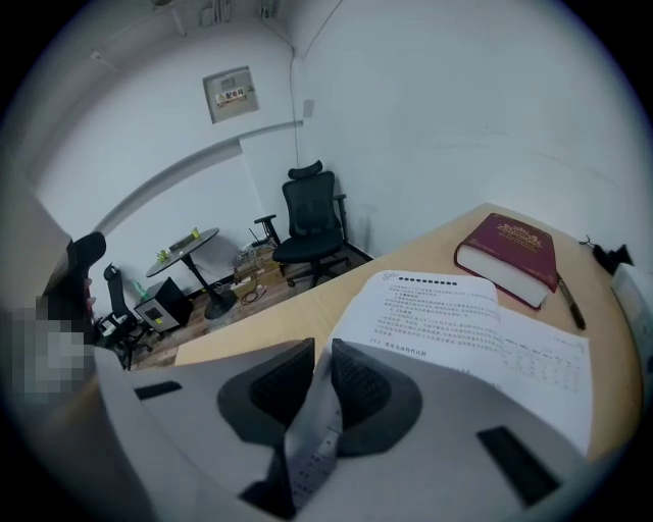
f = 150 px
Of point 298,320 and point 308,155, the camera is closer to point 298,320.
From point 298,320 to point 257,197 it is 165 cm.
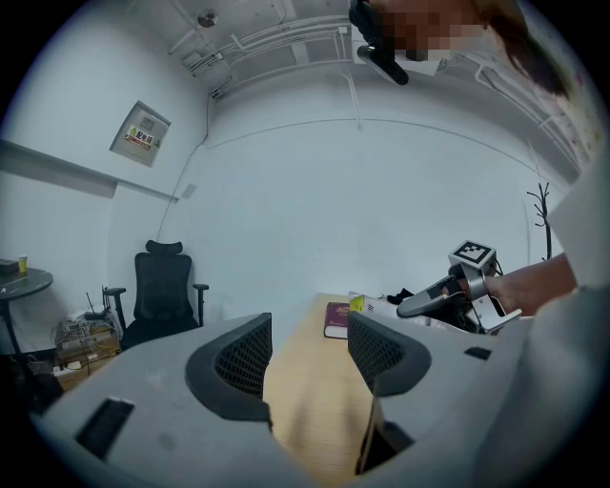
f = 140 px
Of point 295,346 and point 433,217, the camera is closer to point 295,346.
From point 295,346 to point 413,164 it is 126 cm.
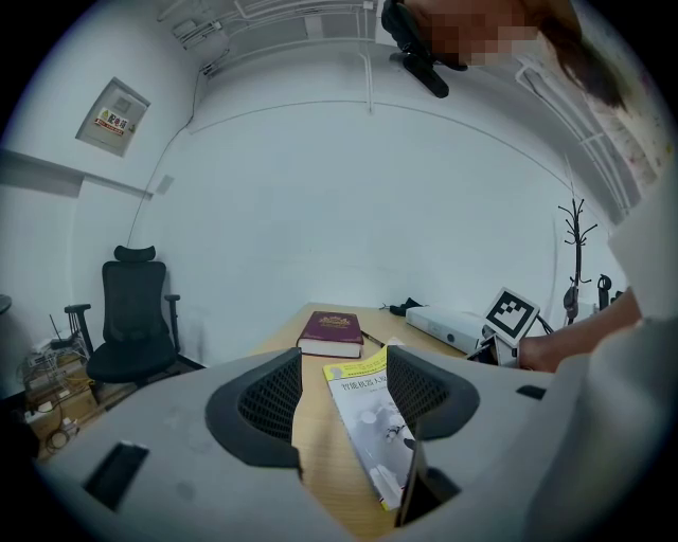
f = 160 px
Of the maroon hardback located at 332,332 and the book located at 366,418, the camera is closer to the book.
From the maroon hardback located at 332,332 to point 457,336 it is 36 cm.
